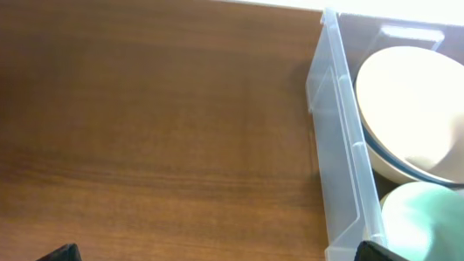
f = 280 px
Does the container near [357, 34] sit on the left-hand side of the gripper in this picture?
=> no
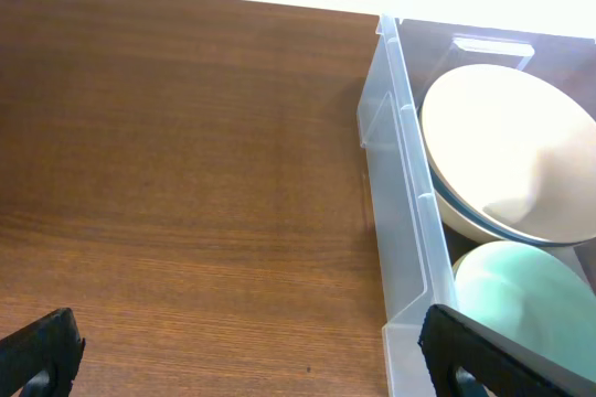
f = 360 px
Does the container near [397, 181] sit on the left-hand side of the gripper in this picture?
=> no
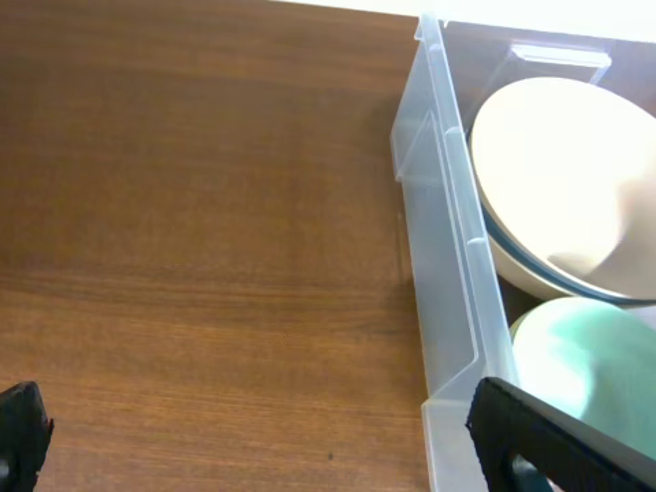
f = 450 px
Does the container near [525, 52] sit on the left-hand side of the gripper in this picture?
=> no
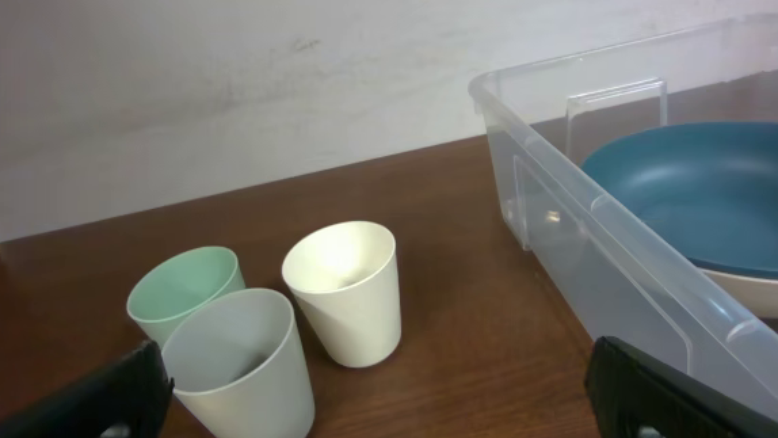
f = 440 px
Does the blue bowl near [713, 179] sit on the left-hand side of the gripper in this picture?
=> no
